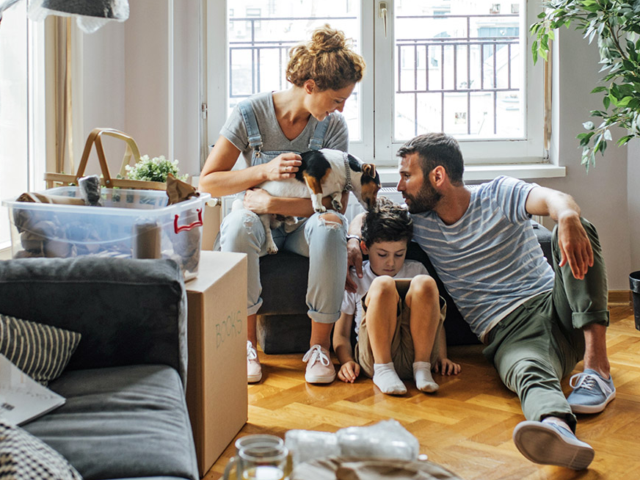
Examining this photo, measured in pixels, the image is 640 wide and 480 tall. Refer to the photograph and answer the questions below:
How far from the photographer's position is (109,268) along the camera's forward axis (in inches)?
74.4

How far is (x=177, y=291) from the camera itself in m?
1.88

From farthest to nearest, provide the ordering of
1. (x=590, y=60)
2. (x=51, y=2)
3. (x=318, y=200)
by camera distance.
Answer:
(x=590, y=60)
(x=318, y=200)
(x=51, y=2)

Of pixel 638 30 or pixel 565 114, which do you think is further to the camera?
pixel 565 114

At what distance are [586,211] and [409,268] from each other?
1384 mm

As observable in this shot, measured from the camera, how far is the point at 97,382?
1764 millimetres

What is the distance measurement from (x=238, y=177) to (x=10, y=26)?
0.89m

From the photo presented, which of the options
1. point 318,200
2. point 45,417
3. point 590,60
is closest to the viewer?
point 45,417

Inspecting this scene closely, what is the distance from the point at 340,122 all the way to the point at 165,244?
122cm

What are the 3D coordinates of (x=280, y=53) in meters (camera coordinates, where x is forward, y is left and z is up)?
(4.03, 0.17, 0.81)

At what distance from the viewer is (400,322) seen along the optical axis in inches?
112

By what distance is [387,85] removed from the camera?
4047 mm

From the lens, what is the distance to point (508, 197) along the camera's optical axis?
2724 millimetres

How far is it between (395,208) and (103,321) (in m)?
1.25

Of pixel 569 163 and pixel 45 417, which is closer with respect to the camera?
pixel 45 417

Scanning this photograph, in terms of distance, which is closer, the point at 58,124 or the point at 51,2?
the point at 51,2

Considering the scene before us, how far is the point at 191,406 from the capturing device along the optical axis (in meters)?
2.10

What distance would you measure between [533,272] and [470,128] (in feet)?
4.83

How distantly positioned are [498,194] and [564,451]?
966 millimetres

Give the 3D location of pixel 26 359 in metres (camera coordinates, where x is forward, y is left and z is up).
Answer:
(1.74, 0.53, -0.22)

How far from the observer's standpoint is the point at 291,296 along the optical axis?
10.3 ft

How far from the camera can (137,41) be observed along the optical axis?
12.6ft

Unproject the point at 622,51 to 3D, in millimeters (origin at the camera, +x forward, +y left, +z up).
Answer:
(3271, -1097, 686)
